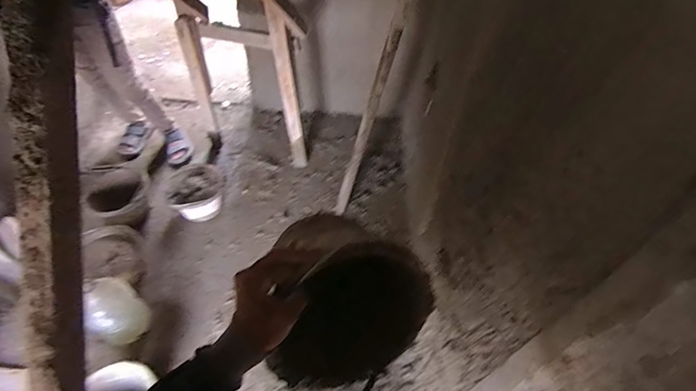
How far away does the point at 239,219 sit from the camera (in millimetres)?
1740

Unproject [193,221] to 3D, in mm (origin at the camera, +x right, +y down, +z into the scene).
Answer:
(-641, 107, 1675)

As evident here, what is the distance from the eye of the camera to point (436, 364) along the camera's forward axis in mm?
1169

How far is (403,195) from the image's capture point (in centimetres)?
186.9

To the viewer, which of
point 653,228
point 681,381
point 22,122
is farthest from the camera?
point 22,122

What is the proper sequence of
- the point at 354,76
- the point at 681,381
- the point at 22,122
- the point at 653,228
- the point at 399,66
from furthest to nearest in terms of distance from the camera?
the point at 354,76 → the point at 399,66 → the point at 22,122 → the point at 653,228 → the point at 681,381

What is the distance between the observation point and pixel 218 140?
6.575 ft

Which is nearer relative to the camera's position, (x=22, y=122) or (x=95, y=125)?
(x=22, y=122)

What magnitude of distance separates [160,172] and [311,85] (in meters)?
0.864

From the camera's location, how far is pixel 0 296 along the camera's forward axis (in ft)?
4.490

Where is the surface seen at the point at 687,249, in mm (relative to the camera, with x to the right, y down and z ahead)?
(301, 48, 358)

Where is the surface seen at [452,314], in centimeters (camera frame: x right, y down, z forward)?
(26.6, 30.4, 103.1)

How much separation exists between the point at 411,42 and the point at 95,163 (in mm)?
1542

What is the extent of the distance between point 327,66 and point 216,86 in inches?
25.15

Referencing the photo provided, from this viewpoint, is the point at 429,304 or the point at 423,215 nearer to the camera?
the point at 429,304

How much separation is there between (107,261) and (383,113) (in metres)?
1.409

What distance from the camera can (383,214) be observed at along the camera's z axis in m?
1.817

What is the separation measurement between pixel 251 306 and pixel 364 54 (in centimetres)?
179.6

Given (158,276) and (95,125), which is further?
(95,125)

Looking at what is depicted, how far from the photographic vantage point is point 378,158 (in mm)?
2020

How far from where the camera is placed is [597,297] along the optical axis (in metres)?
0.474

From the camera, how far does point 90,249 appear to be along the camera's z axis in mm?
1464

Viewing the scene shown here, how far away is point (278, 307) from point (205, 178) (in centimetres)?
135.1
